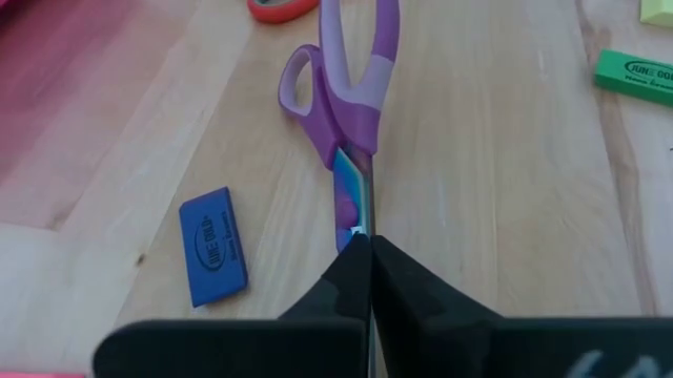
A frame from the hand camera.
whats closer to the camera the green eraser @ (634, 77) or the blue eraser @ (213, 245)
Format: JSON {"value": "blue eraser"}
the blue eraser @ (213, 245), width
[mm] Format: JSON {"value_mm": 22}
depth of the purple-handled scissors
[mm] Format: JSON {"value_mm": 122}
